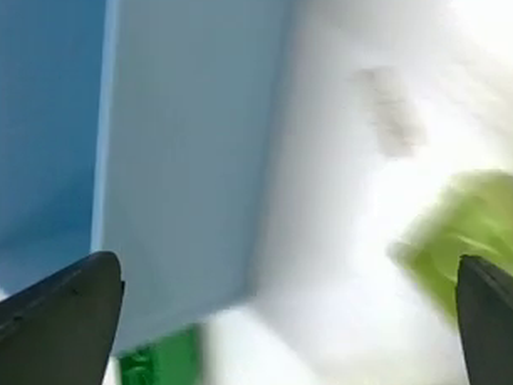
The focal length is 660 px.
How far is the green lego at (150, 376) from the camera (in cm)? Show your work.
Real span ~ 3.5 cm
Opposite edges: (119, 376), (198, 376)
Span in pixels = 198 - 119 = 79 px
Distance = focal length * real span / span in pixels = 660 * 3.5 / 79 = 29.2 cm
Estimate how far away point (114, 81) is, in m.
0.178
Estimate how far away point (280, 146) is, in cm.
23.7
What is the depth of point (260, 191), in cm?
24.6
